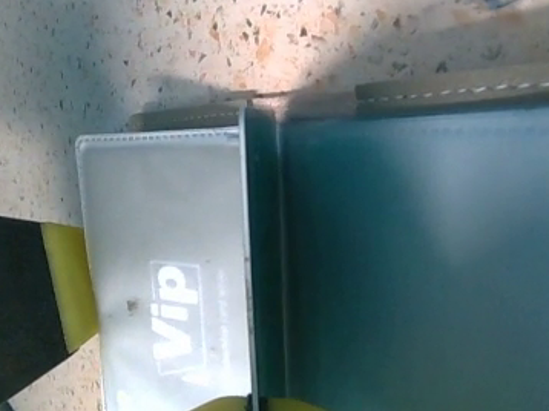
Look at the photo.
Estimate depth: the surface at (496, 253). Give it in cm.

8.2

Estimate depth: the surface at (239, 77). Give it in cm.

14.2

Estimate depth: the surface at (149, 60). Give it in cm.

17.6

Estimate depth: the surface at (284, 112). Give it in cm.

13.0

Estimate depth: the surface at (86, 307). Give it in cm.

16.3

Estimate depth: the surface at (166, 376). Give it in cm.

14.2

